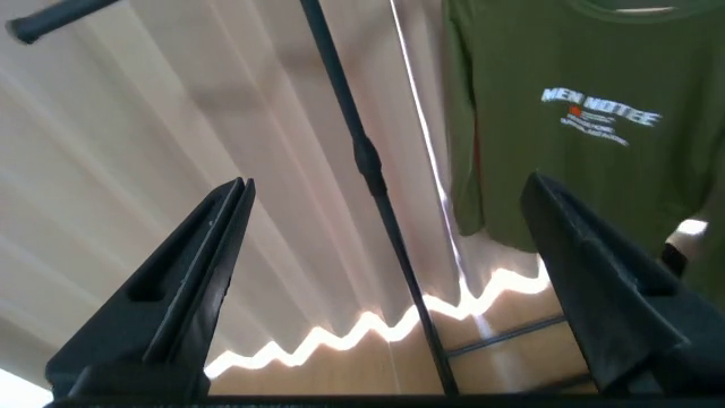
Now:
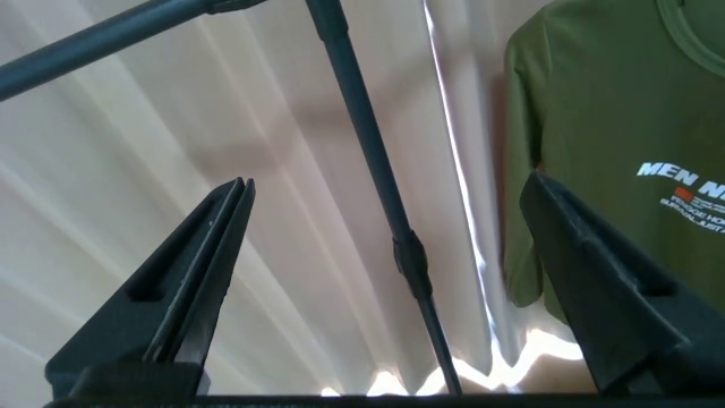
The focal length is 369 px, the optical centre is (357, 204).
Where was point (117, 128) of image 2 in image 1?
[131, 70]
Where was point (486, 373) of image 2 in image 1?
[455, 305]
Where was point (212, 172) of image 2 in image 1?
[210, 109]
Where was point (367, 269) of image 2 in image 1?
[344, 202]
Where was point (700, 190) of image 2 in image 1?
[584, 105]
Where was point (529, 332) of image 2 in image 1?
[494, 271]
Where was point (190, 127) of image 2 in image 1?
[192, 69]
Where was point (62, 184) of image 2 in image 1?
[86, 119]
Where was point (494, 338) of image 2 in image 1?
[461, 272]
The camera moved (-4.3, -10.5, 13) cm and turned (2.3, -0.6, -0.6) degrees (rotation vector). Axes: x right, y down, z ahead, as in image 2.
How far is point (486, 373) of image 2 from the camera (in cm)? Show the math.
Same point in image 1: (455, 305)
Lens distortion: small
Corrected for the turn = (455, 305) rotated by (-2.3, 0.6, 0.6) degrees = (459, 322)
Shift in y = 322 - 373 = -51 px
Pixels from centre = 322 - 204 = 118 px
Depth = (focal length * move down - pixels from centre * move ahead) / shift = (369 * (-10.5) - 118 * 13) / (-51) = (-3874.5 - 1534) / (-51) = -5408.5 / (-51) = 106.0 cm
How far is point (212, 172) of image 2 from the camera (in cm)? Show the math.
Same point in image 1: (210, 109)
Lens distortion: small
Corrected for the turn = (210, 109) rotated by (-2.3, 0.6, 0.6) degrees = (217, 124)
Shift in y = 124 - 172 = -48 px
Pixels from centre = 124 - 204 = -80 px
Depth = (focal length * move down - pixels from centre * move ahead) / shift = (369 * (-10.5) - (-80) * 13) / (-48) = (-3874.5 - (-1040)) / (-48) = -2834.5 / (-48) = 59.1 cm
